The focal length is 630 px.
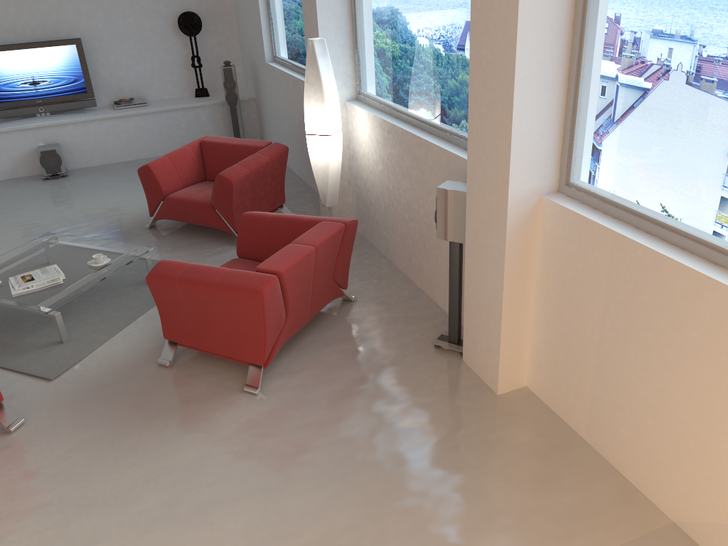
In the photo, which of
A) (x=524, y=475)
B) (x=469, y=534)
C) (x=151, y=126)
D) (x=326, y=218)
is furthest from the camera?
(x=151, y=126)

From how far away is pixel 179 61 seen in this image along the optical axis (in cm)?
889

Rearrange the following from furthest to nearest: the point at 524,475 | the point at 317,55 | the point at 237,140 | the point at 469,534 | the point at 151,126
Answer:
1. the point at 151,126
2. the point at 237,140
3. the point at 317,55
4. the point at 524,475
5. the point at 469,534

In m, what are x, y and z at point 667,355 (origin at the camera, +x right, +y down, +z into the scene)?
(1.28, 0.35, 2.65)

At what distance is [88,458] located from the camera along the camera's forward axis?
11.2 feet

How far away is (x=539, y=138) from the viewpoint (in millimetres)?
3071

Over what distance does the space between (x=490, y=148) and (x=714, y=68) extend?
3.63 feet

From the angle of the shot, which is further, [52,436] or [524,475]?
[52,436]

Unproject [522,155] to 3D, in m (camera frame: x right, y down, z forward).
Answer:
(0.77, -0.57, 3.07)

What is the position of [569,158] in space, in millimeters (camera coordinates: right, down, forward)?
(1017, -569, 3126)

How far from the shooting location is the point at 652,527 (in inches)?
111

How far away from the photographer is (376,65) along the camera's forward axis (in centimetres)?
509

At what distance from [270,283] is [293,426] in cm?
81

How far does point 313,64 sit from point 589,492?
11.8ft

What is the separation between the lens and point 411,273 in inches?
198

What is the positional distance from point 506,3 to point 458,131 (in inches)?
52.1

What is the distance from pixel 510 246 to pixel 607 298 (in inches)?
22.5

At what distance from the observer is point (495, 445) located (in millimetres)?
3324

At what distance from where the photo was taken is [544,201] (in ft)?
10.5

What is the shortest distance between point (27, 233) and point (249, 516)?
471 cm

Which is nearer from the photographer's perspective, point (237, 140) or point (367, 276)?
point (367, 276)

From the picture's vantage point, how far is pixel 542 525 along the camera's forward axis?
2854mm

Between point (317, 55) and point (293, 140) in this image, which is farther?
point (293, 140)
